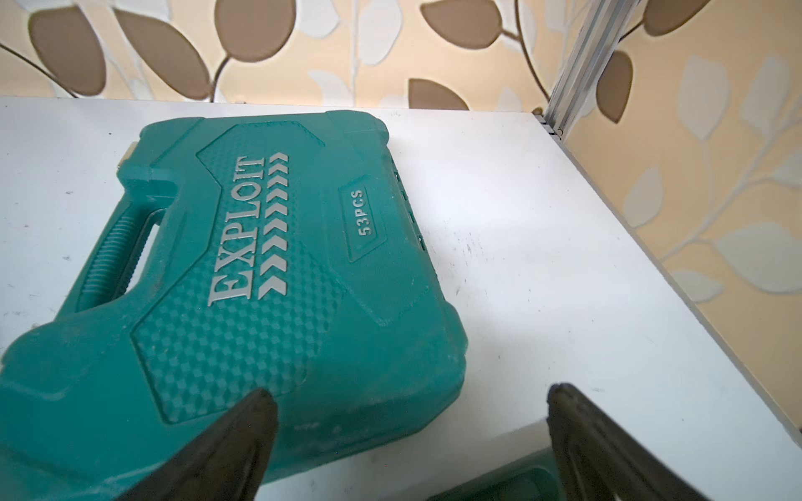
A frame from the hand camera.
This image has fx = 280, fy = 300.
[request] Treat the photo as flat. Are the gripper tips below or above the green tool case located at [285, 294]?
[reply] below
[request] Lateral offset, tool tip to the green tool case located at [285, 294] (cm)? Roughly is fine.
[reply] left: 6 centimeters
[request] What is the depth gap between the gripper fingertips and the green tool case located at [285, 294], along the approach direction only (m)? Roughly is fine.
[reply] roughly 0.05 meters
